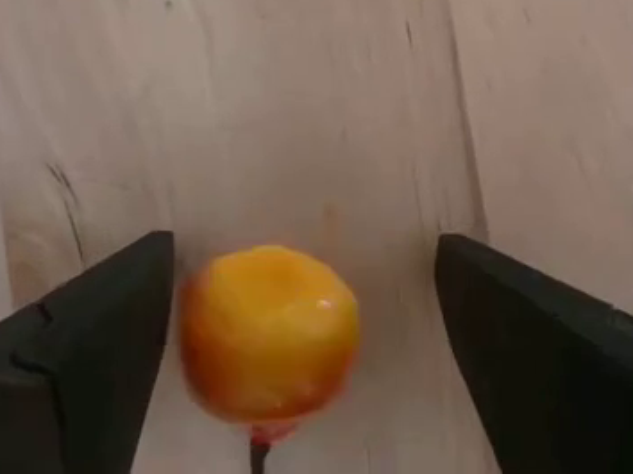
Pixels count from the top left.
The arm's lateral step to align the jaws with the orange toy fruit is one centimetre left.
